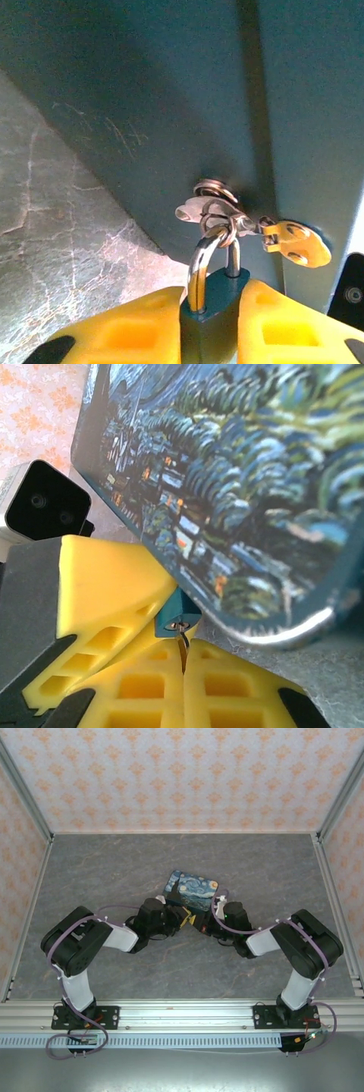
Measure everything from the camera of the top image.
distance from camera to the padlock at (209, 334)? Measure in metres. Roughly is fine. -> 0.08
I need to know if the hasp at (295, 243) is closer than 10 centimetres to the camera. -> yes
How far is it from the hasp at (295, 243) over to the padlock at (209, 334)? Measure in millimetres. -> 29
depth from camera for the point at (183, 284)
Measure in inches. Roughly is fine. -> 8
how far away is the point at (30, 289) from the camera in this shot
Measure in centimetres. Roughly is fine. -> 10
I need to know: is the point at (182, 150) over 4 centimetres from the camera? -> yes
